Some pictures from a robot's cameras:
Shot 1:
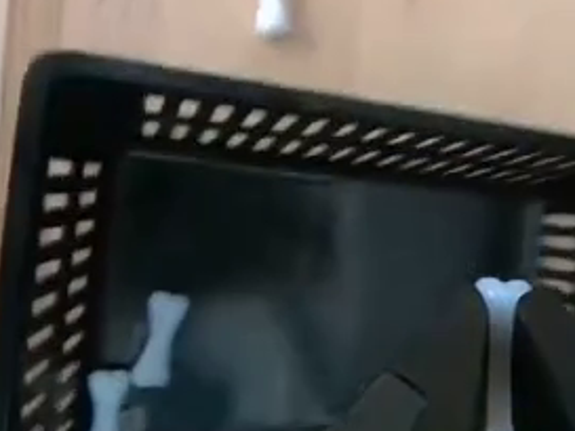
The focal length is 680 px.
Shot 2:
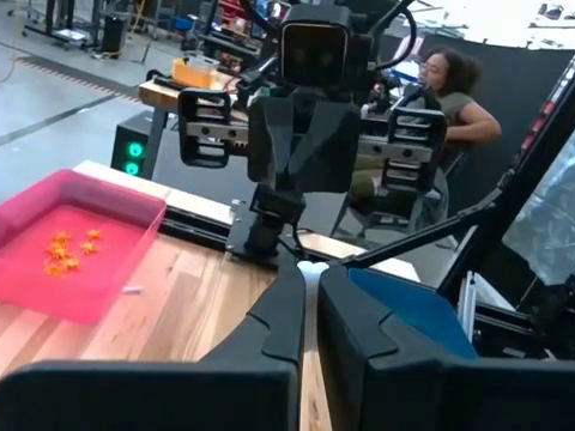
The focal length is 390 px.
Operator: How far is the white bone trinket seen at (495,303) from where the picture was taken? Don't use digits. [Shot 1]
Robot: Nine centimetres.
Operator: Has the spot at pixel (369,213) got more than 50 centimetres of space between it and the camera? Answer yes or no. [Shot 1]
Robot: No.
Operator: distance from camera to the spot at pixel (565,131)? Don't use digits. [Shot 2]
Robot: Fifty-nine centimetres.
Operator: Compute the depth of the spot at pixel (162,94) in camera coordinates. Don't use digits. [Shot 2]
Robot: One hundred fifty-seven centimetres.
